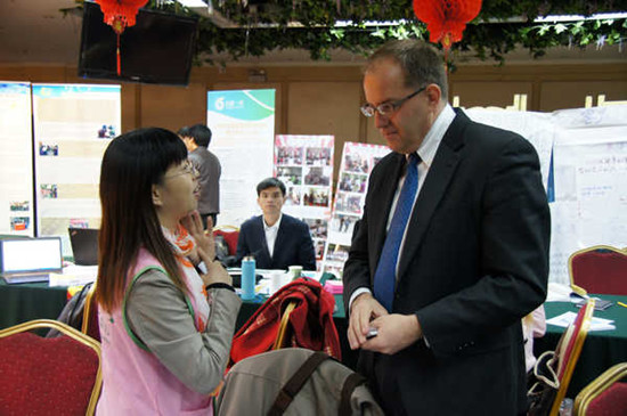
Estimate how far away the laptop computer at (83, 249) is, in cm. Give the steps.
Edge pixels: (83, 228), (83, 266)
True span ≈ 27.2 cm
Apparent span = 266 - 228 = 38 px
Focal length ≈ 500 px
Distance from the camera = focal length * true span / apparent span = 500 * 27.2 / 38 = 357.9 cm
